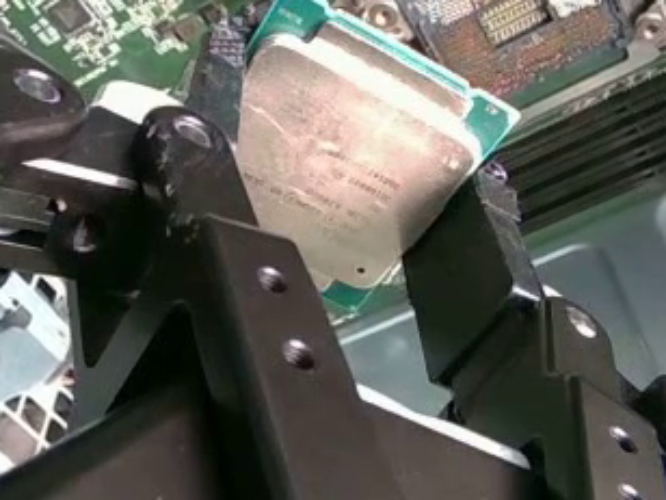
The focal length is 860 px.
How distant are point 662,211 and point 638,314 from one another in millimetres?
47

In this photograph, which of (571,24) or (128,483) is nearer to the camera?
(128,483)

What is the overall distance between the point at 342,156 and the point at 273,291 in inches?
2.40

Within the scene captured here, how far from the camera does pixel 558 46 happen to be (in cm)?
27.4

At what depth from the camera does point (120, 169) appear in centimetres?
11.2

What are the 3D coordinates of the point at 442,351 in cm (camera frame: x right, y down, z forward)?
(1.7, 1.6, 13.6)

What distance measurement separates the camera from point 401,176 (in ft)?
0.486

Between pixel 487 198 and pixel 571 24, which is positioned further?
pixel 571 24

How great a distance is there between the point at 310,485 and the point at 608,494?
36 mm

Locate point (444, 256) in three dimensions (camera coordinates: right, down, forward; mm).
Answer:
(19, 1, 148)

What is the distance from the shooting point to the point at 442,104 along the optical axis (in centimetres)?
14.5

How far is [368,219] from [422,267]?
1.3cm

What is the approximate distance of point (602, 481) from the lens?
0.294 feet

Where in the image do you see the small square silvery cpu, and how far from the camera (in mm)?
[342,139], 143 mm

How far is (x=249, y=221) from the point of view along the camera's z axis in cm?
10.3

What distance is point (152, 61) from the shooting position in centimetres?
27.6

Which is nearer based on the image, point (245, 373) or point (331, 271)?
point (245, 373)

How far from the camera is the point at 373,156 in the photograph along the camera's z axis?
146 mm
